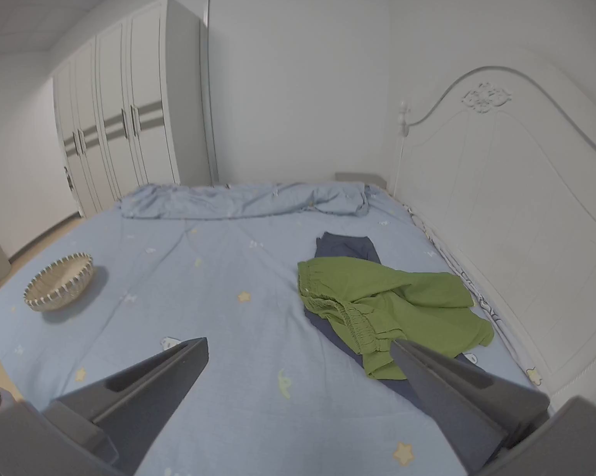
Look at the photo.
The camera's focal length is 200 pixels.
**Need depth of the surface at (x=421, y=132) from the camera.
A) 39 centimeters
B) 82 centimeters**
B

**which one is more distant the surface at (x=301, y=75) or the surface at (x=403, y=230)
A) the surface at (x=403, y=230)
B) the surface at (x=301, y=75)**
B

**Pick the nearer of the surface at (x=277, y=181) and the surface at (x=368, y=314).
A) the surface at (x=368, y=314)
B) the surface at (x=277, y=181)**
A

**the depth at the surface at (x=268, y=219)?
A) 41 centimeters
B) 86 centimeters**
B

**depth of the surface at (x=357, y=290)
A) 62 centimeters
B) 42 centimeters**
B

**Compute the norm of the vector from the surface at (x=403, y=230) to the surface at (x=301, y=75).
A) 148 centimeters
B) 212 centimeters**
A

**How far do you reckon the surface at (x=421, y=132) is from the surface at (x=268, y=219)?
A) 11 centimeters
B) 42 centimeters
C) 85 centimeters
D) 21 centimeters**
C

